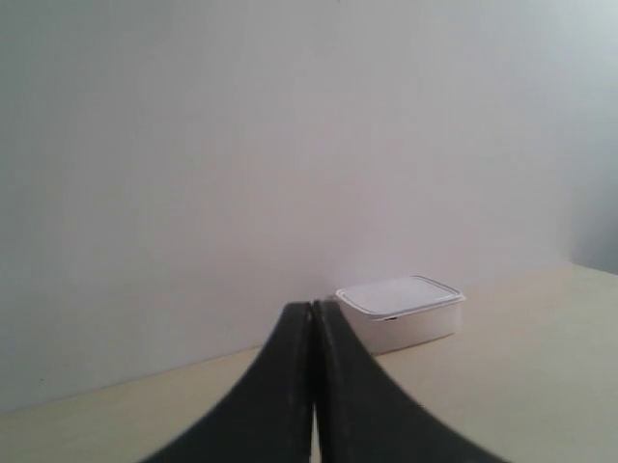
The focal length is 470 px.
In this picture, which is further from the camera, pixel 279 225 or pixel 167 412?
pixel 279 225

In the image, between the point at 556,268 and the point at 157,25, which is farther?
the point at 556,268

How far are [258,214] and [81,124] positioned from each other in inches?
10.18

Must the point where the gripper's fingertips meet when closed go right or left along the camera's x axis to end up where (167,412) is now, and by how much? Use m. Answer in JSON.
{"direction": "left", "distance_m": 0.174}

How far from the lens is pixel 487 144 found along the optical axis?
87.4 centimetres

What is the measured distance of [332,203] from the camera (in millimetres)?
752

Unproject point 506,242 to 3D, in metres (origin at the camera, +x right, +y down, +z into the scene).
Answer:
(0.395, 0.065, 0.948)

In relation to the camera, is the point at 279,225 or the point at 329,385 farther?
the point at 279,225

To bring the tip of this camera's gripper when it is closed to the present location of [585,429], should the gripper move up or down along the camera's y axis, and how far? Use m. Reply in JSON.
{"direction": "down", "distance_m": 0.204}

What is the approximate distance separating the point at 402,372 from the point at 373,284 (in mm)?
192

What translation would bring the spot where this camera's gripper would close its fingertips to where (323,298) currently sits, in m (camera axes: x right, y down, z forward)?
(0.024, 0.113, 0.660)

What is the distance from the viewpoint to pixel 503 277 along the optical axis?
0.964 metres

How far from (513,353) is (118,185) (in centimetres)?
59.0

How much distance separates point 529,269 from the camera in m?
0.996

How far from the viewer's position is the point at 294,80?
26.94 inches

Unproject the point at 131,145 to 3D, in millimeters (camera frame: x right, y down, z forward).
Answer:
(-223, -83, 606)

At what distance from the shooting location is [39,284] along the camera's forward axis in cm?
59.3

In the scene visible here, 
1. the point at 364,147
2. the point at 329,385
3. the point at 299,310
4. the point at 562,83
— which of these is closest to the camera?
the point at 329,385

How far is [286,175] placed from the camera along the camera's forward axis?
707 millimetres

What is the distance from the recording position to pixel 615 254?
3.678 ft

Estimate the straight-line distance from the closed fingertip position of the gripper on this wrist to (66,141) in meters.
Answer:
0.552

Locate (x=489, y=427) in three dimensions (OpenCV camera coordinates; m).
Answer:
(0.199, 0.239, 0.526)

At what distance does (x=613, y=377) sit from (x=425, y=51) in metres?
0.537

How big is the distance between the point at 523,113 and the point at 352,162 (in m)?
0.379

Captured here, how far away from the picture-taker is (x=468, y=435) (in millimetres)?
515

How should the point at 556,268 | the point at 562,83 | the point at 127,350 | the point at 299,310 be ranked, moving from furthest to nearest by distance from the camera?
the point at 556,268 → the point at 562,83 → the point at 127,350 → the point at 299,310

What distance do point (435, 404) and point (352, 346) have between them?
0.542 metres
